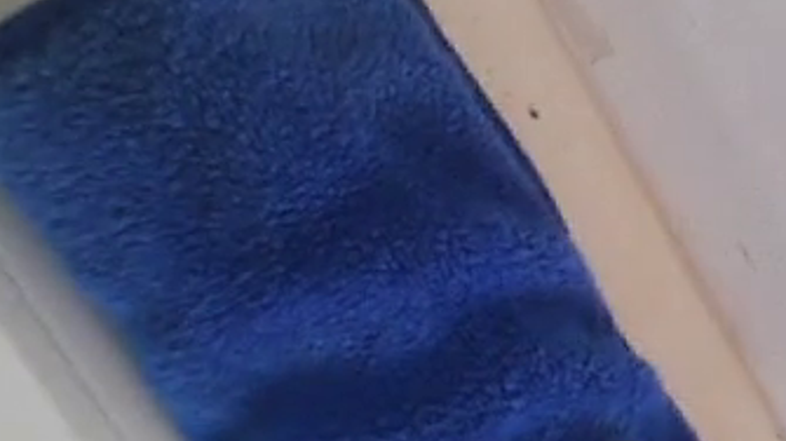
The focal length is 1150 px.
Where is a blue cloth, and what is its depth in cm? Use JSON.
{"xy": [238, 120], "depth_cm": 14.9}
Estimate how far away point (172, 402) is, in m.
0.159
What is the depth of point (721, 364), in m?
0.238
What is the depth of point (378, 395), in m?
0.157
